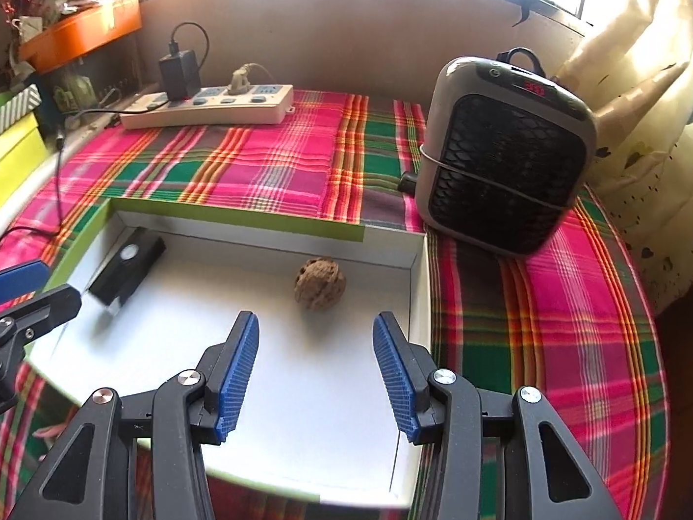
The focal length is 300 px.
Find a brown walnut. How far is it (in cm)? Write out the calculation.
Pixel: (319, 283)
Edge pixels: (318, 310), (322, 257)
Apparent size = √((322 − 318)² + (310 − 257)²) = 53 px
Physical size ≈ 2.9 cm
Distance = focal length × physical size / apparent size = 300 × 2.9 / 53 = 16.4 cm
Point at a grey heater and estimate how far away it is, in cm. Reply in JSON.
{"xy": [504, 155], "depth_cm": 14.9}
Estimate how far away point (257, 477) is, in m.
0.116
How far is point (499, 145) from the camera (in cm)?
14.7
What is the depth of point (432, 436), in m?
0.063
